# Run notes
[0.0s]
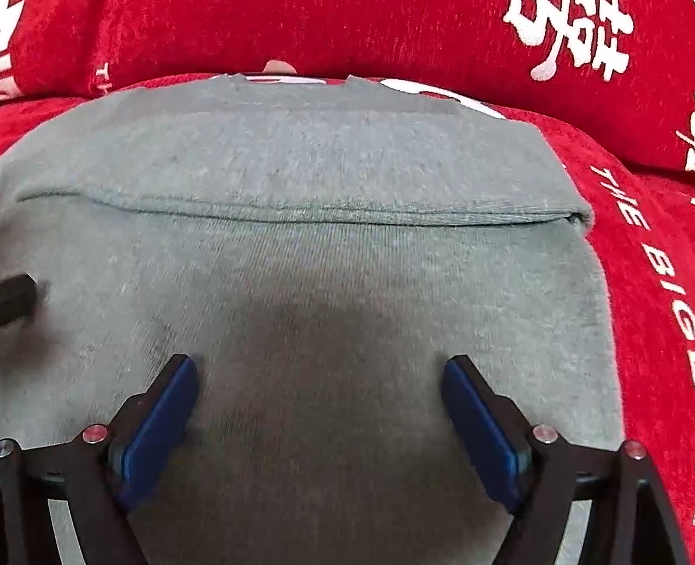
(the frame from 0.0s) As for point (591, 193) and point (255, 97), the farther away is point (255, 97).
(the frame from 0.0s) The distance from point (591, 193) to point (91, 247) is 13 in.
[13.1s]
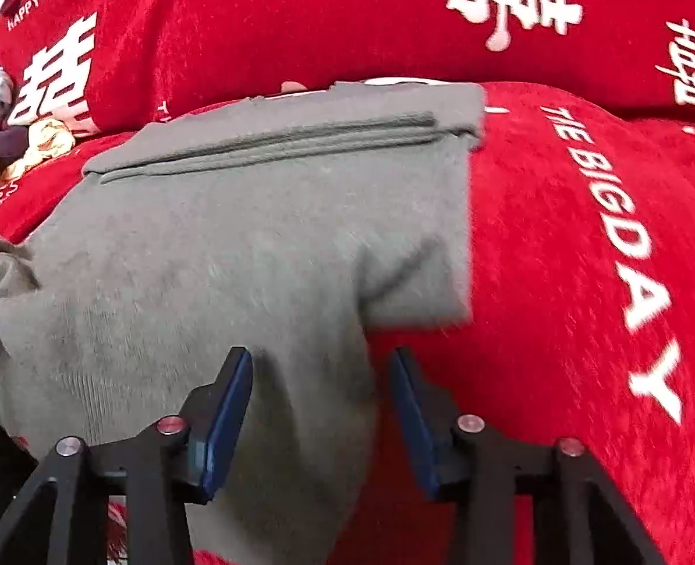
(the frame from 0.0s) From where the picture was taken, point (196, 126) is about 8 in away.
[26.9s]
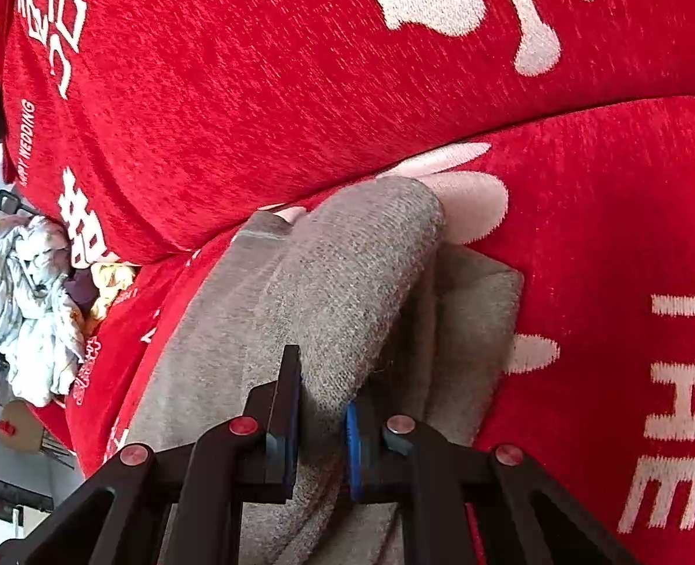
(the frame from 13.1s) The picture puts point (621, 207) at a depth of 7 in.
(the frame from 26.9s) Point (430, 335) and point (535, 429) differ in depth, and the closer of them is point (535, 429).
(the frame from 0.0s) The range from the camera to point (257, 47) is 13 in.
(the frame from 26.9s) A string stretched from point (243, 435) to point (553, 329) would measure 5 in.
